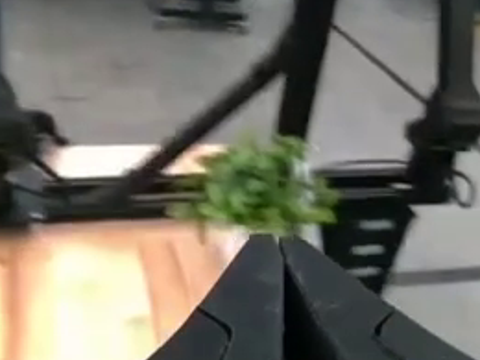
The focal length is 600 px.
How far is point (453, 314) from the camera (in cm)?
196.4
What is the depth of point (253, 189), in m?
0.62
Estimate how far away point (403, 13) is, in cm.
525.2
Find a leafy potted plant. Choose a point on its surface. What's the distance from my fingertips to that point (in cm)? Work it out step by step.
Where the fingertips would meet: at (280, 268), depth ≈ 11.0 cm
Leafy potted plant: at (263, 196), depth ≈ 62.1 cm
Forward = object depth − fingertip depth = 62.1 − 11.0 = 51.1 cm
Right of the fingertips ≈ 3.0 cm
Down from the fingertips ≈ 1.4 cm
Total distance = √(forward² + right² + down²) = √(51.1² + 3.0² + 1.4²) = 51.2 cm
